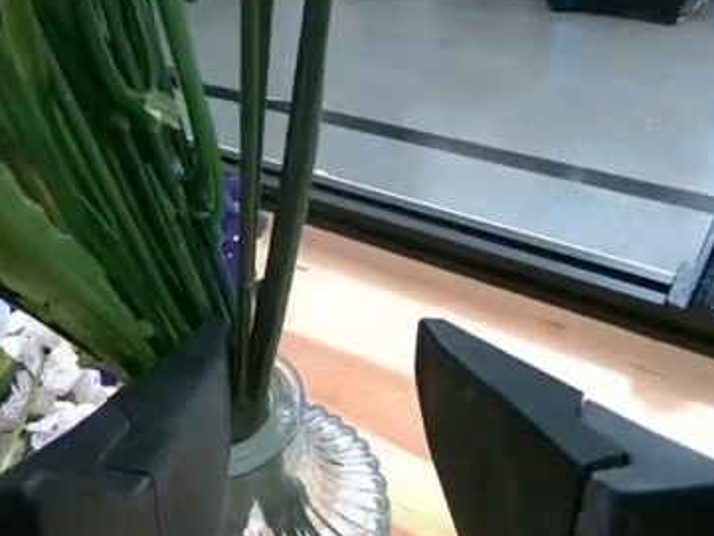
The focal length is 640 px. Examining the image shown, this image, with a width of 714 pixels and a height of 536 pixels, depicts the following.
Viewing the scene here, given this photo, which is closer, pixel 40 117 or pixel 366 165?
pixel 40 117

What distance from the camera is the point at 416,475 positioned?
0.801 feet

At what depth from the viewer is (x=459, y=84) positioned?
7.302ft

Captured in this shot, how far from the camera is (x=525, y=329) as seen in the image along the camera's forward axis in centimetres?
29.4

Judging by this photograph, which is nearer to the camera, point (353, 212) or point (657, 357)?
point (657, 357)

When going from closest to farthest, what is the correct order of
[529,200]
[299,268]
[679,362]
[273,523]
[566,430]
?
[566,430], [273,523], [679,362], [299,268], [529,200]

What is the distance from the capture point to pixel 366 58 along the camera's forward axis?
2415 mm

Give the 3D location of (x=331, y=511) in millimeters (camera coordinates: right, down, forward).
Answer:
(-6, 50, 134)

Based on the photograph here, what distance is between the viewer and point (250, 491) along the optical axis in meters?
0.123

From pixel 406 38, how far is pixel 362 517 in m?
2.574

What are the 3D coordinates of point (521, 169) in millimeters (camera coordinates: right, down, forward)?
(451, -279, 1852)

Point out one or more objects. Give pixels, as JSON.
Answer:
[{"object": "green stems", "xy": [303, 121]}]

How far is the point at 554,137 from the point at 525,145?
0.099 m

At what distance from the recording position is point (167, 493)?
0.058 metres

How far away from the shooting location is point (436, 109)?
6.932 feet

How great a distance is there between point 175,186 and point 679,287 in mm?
241

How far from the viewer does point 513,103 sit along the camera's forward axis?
6.902 ft

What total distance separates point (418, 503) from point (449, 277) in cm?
11.7
